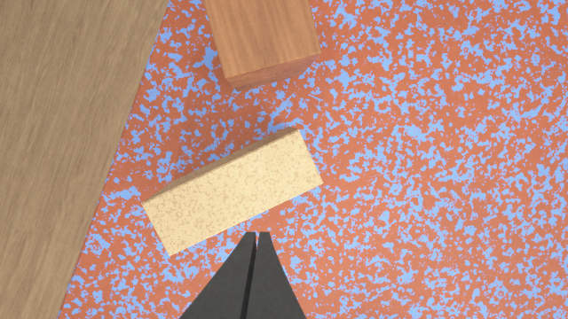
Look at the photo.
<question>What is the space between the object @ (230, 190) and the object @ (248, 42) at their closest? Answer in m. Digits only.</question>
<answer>0.030</answer>
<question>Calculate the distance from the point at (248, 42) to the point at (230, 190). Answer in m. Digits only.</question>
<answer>0.069</answer>
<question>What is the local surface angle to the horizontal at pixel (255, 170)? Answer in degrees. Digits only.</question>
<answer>0</answer>
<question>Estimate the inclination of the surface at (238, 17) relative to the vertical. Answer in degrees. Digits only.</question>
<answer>90</answer>
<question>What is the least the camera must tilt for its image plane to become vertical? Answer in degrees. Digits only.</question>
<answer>83</answer>
